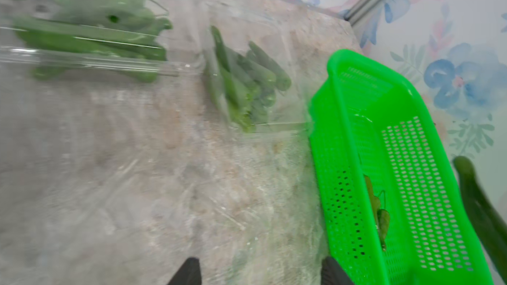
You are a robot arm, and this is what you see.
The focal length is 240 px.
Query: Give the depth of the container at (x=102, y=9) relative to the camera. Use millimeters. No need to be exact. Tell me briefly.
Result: About 231 millimetres.
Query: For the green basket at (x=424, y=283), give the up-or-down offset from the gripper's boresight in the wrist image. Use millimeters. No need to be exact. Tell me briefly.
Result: 301 millimetres down in the tool frame.
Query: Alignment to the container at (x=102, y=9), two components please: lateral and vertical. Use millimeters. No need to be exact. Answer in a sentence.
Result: Slide 152 millimetres left and 79 millimetres up.
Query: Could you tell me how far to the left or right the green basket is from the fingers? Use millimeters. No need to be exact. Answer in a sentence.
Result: My estimate is 267 millimetres right.
